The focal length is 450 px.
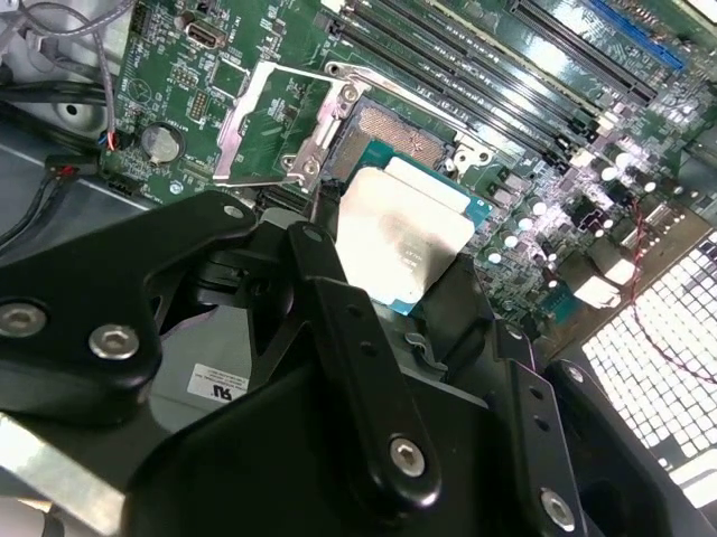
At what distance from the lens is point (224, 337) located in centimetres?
22.3

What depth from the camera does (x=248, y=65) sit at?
0.731 ft

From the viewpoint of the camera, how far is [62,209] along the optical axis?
0.23 metres

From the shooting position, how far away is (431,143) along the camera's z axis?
0.792 feet

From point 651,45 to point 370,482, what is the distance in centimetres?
24.8

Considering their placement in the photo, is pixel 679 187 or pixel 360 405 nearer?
pixel 360 405

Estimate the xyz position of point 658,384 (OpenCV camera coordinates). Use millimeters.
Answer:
(155, 61, 226)

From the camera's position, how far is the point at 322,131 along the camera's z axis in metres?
0.23

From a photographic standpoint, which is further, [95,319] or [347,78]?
[347,78]

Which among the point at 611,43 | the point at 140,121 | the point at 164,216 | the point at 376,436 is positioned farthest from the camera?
the point at 140,121

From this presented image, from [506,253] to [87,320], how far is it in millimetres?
260

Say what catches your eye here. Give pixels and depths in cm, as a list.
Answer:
- cpu cover (275,124): 23.9 cm

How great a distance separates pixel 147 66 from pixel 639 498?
0.848 ft

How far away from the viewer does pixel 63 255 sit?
7.2cm

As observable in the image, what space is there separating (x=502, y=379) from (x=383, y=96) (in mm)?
173

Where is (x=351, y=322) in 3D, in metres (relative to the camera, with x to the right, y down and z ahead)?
(-0.001, 0.011, 0.084)

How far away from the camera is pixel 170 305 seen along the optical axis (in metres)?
0.10

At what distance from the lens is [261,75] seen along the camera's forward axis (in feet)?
0.58
